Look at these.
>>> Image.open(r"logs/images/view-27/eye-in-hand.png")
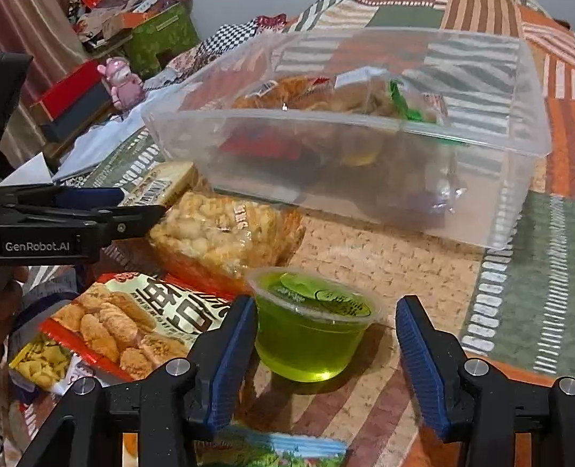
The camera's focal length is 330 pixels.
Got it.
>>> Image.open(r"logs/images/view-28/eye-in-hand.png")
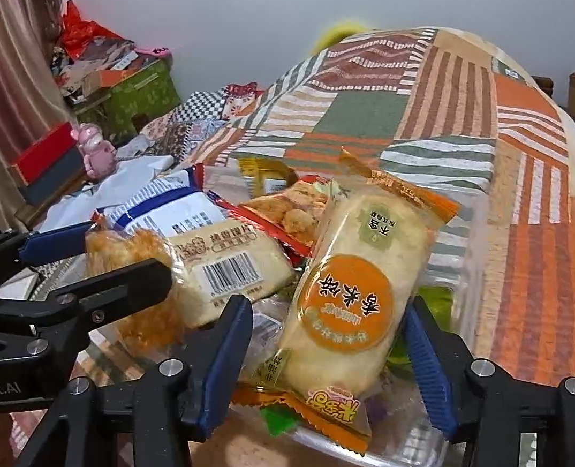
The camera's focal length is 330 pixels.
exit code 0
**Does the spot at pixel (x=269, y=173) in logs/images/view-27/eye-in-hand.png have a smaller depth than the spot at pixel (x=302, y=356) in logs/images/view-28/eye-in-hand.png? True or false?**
False.

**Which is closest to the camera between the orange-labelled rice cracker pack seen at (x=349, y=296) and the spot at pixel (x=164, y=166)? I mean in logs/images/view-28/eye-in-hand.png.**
The orange-labelled rice cracker pack seen at (x=349, y=296).

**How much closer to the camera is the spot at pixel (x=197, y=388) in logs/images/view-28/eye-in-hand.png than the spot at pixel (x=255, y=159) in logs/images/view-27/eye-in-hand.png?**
0.127 m.

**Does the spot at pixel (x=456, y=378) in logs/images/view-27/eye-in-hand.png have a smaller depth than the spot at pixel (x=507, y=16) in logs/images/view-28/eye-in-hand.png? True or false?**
True.

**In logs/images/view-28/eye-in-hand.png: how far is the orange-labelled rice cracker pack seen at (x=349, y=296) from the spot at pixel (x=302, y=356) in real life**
0.025 m.

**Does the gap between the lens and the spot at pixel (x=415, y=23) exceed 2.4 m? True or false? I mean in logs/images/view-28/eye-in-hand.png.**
False.

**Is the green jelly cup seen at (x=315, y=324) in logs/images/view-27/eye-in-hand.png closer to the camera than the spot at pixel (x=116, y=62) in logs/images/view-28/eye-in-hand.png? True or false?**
True.

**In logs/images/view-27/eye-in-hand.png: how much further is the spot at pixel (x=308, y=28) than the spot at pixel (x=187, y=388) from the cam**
0.382 m.

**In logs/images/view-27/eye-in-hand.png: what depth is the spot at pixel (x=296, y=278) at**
0.130 m.

